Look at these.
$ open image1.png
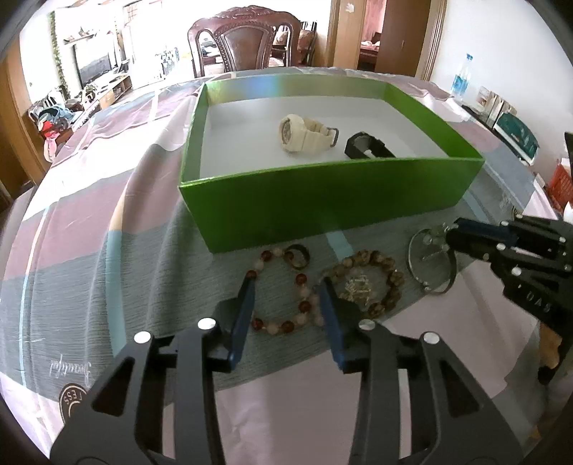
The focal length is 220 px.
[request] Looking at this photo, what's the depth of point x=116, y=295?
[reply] 13.3 cm
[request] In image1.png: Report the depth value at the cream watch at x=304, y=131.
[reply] 21.3 cm
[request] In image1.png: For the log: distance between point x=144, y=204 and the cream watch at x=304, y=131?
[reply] 18.2 cm
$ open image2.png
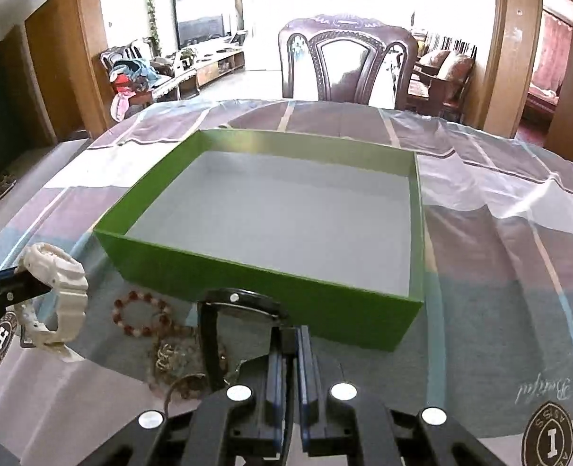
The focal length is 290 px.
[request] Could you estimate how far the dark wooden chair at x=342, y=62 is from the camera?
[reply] 82.1 cm
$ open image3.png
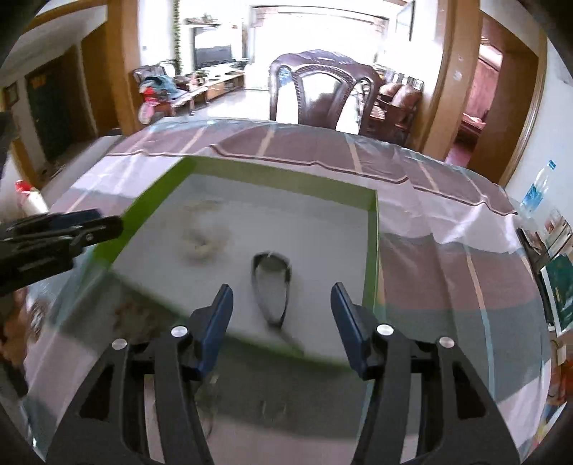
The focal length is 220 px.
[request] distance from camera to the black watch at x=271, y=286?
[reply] 24.0 cm
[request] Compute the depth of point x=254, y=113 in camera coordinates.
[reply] 282.6 cm
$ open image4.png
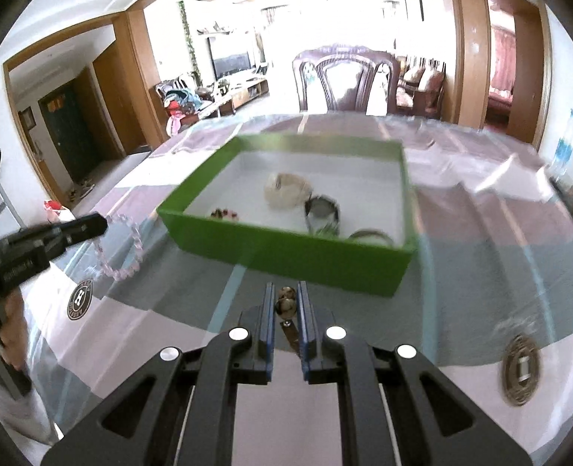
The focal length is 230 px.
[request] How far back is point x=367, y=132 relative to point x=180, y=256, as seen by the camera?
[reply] 19.7 cm
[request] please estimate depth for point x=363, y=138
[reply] 30.2 cm
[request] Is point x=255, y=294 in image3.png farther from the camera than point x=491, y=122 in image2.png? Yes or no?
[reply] No
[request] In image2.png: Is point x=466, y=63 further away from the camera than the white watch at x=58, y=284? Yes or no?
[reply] Yes
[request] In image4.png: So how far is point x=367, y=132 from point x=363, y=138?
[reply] 22.3 cm
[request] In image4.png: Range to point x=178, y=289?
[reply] 25.2 cm
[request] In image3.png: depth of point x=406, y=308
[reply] 22.7 cm
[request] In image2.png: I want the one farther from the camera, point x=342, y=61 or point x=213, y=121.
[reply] Point x=342, y=61
